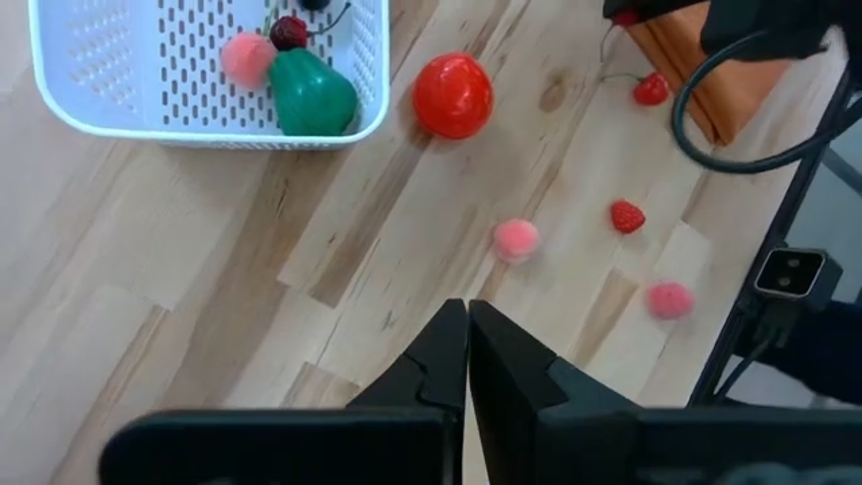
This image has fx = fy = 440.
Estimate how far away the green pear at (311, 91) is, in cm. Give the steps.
Actual span ≈ 4.8 cm
Endpoints: (272, 91), (354, 91)
Span in pixels = 354 - 272 = 82 px
Distance from the camera = focal length · actual span / span in pixels = 440 · 4.8 / 82 = 25.8 cm
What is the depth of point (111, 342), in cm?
26.5
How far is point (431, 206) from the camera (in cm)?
31.7
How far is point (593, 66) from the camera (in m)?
0.348
